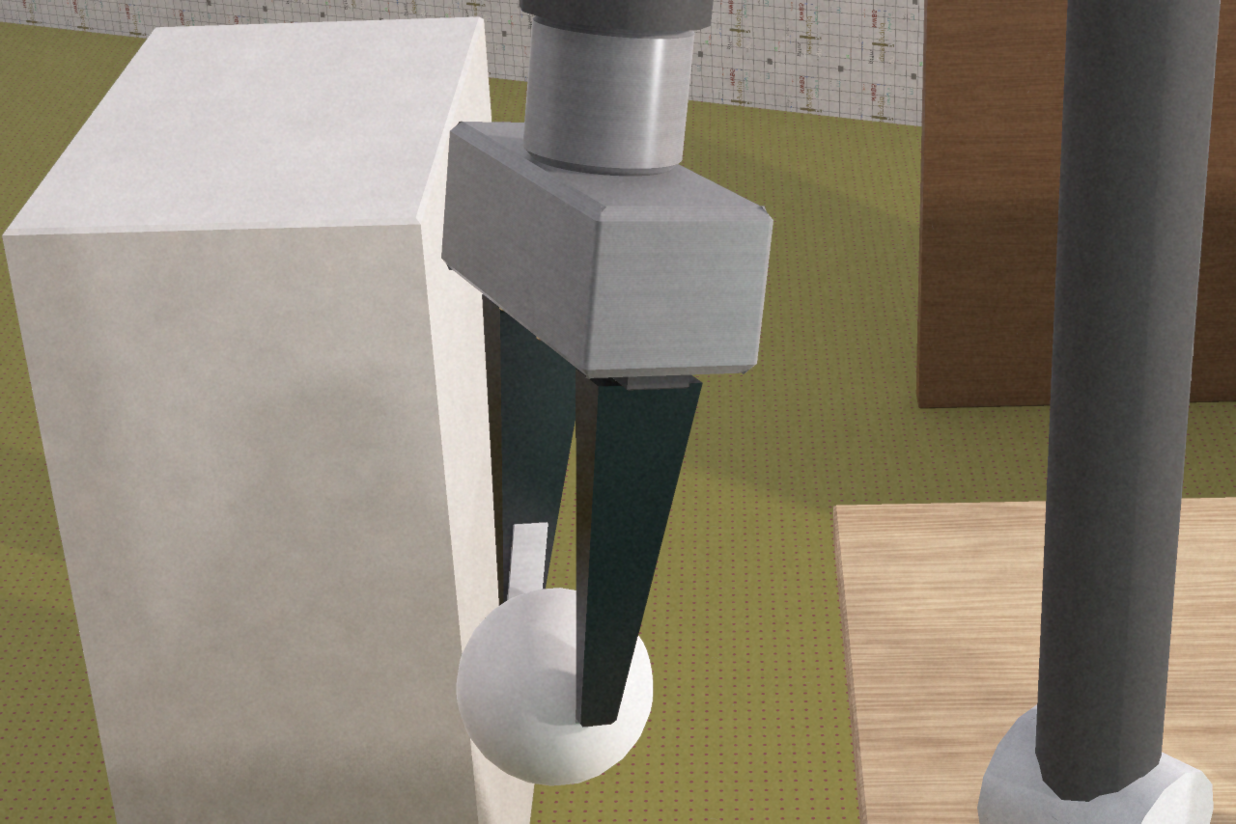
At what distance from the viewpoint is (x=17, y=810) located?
8.079 feet

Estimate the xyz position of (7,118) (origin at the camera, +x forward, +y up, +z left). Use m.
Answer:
(4.564, 0.623, 1.295)

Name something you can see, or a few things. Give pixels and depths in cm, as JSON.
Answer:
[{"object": "ball", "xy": [540, 694], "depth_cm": 69.9}]

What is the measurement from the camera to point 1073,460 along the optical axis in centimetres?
93.6

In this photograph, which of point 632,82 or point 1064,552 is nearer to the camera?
point 632,82

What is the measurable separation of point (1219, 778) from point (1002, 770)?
242mm

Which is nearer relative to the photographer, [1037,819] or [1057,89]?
[1037,819]

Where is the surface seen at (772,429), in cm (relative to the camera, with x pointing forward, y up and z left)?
(318.5, -2.6, -22.8)

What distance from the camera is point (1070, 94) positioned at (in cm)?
86.9

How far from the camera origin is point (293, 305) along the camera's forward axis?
170.5 centimetres

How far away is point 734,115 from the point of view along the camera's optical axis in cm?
437.5

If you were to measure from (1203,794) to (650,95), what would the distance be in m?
0.547

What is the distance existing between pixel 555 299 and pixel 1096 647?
0.428 m

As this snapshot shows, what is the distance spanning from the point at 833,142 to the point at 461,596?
8.265 feet

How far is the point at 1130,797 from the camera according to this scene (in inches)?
39.53

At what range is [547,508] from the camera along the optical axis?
0.749m

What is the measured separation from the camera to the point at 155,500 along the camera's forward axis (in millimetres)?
1795

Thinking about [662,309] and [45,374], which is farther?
[45,374]
